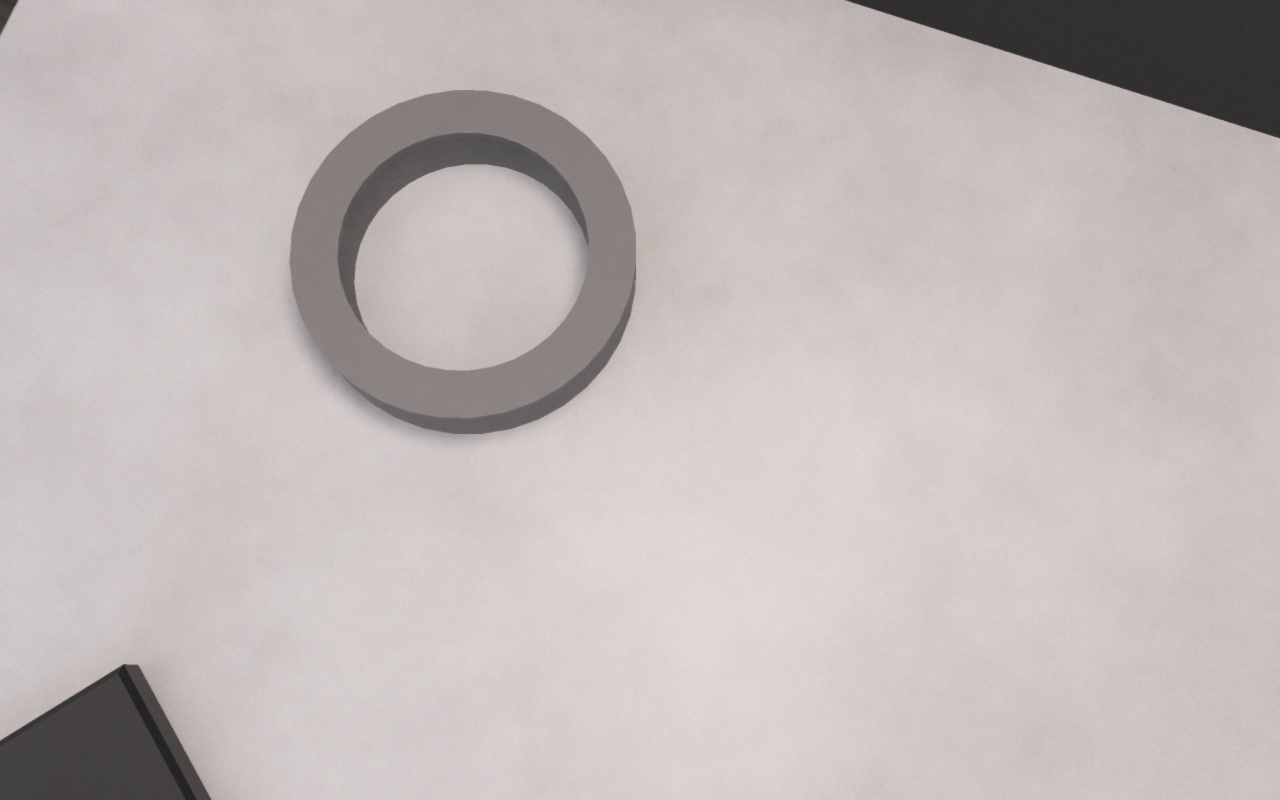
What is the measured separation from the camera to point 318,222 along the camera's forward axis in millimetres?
378

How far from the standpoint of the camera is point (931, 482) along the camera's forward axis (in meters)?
0.386

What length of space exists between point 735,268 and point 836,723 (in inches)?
5.69

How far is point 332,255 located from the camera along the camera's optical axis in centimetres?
37.6

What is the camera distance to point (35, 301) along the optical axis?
39.7 centimetres

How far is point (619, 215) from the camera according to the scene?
0.380 m

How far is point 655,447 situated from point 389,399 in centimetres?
8.3

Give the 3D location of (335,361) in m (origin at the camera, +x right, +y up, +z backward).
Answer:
(-0.090, 0.011, -0.369)

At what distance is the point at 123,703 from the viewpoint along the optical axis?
1.164ft

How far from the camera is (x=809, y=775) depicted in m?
0.367

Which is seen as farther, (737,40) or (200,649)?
(737,40)

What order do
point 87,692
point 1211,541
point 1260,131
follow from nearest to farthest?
point 87,692 < point 1211,541 < point 1260,131

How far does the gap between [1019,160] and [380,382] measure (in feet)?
0.718

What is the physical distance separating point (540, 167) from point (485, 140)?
1.9 cm

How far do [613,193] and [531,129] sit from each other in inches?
1.30

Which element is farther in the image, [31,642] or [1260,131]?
[1260,131]

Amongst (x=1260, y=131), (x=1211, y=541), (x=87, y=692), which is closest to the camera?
(x=87, y=692)

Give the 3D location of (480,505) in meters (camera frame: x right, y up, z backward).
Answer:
(-0.049, -0.032, -0.384)

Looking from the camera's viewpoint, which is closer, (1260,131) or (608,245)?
(608,245)

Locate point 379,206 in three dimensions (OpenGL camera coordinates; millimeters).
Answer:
(-84, 63, -403)

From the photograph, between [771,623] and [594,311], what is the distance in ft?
0.355

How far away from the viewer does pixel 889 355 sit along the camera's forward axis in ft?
1.297

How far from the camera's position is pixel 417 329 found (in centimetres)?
39.6
